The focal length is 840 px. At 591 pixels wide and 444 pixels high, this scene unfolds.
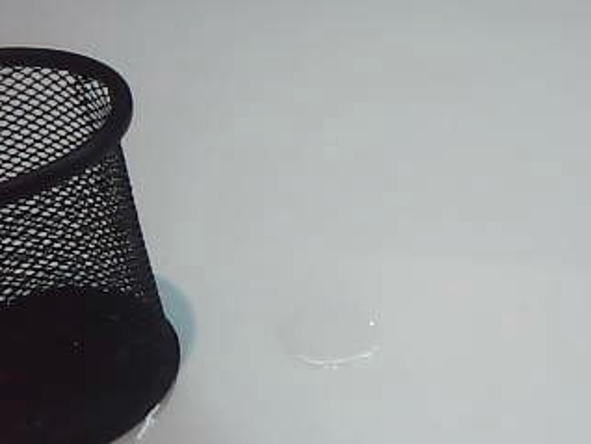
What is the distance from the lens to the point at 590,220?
1.147 ft

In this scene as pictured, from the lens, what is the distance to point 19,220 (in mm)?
234

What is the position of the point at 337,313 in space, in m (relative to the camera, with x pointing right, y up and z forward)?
(0.015, -0.034, 0.316)

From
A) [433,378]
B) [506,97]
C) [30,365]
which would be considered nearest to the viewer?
[30,365]

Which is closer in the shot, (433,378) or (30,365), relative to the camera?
(30,365)

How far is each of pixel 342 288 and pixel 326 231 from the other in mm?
40

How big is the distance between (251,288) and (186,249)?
1.57 inches

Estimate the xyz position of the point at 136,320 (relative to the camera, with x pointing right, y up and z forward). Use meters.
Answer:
(-0.050, -0.032, 0.280)

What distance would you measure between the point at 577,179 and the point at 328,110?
0.139m

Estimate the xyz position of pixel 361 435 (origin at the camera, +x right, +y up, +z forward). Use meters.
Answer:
(0.020, -0.068, 0.264)

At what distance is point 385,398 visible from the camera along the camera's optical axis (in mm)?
276

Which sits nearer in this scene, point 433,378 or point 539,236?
point 433,378

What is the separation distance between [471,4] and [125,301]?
1.234ft

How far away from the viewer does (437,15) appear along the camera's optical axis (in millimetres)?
550

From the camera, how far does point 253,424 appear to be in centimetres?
27.4

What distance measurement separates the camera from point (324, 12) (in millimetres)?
567

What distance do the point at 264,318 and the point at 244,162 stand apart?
11.6cm

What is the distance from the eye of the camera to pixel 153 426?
0.913ft

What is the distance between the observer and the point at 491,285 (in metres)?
0.320

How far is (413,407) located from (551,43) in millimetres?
309

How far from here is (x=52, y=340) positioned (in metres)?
0.260

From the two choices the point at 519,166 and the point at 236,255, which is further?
the point at 519,166

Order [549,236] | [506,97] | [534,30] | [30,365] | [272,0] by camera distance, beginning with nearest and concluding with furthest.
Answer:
[30,365]
[549,236]
[506,97]
[534,30]
[272,0]
